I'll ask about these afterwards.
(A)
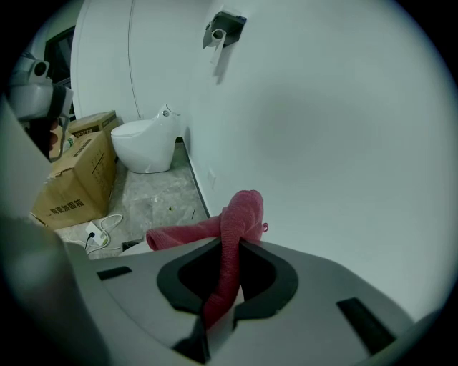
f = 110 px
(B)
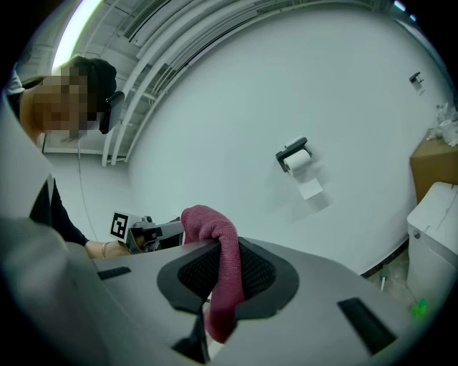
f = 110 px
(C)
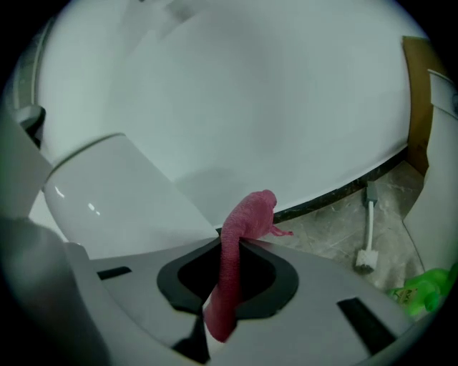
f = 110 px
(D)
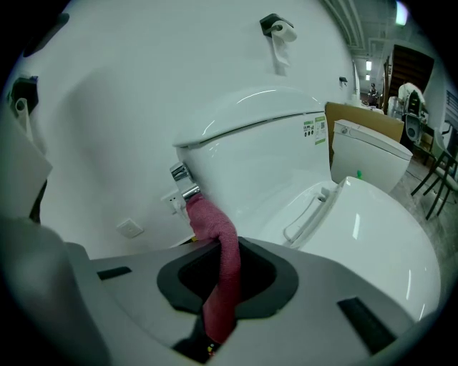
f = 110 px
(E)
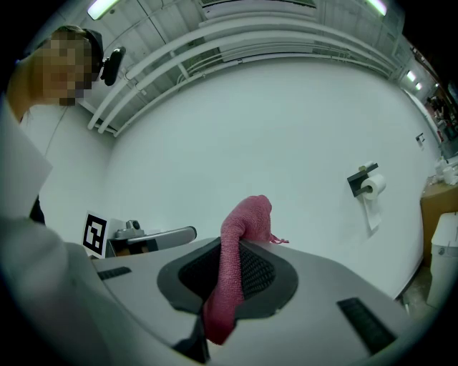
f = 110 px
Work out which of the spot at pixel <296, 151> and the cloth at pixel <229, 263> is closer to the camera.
the cloth at pixel <229, 263>
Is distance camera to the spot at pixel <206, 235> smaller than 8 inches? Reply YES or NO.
NO
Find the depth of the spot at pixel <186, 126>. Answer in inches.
about 27.7 inches
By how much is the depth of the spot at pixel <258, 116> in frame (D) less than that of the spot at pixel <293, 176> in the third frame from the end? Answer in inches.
7.9 inches
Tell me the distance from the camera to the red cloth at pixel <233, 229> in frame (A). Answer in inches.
about 4.0 inches
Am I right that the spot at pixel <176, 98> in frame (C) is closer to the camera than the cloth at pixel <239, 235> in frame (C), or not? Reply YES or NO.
NO
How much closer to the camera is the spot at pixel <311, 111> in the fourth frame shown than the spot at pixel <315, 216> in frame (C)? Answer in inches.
8.5 inches
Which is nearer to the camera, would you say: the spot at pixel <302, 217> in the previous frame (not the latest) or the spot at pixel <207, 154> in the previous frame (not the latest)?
the spot at pixel <207, 154> in the previous frame (not the latest)
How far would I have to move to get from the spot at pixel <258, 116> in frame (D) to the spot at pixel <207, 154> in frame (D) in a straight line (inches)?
about 3.4 inches
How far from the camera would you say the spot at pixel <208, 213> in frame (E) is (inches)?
about 19.2 inches
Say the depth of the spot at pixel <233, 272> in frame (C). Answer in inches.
about 3.2 inches
